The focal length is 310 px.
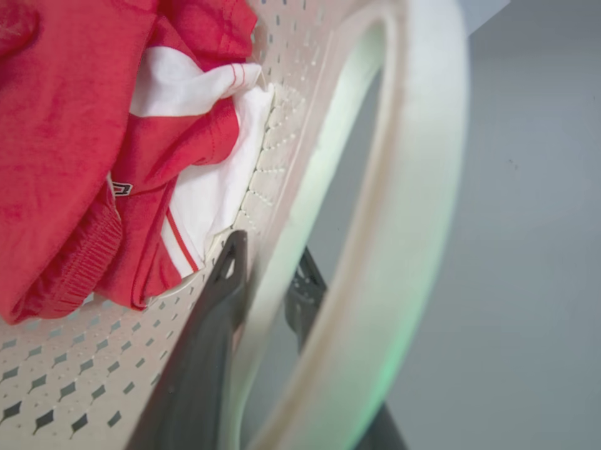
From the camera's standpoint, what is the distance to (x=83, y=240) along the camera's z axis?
16.1 cm

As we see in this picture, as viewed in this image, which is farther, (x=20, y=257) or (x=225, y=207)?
(x=225, y=207)

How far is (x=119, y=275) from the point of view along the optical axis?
186 millimetres

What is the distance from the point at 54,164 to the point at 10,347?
0.341 ft

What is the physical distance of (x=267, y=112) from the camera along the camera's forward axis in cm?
21.3

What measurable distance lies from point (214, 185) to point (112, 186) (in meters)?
0.067

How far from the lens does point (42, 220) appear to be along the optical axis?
0.479 feet

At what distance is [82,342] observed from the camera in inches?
6.80

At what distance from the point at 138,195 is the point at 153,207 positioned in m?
0.012

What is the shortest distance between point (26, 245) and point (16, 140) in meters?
0.059

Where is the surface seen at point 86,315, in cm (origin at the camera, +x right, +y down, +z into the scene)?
(-13.8, 5.9, 18.4)

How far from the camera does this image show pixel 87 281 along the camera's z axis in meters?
0.164

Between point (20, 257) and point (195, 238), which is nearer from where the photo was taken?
point (20, 257)

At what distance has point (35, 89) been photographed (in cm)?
14.7

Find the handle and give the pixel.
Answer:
[410,187]

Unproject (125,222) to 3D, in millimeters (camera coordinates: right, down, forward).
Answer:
(-112, -1, 185)

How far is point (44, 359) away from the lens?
0.153 m
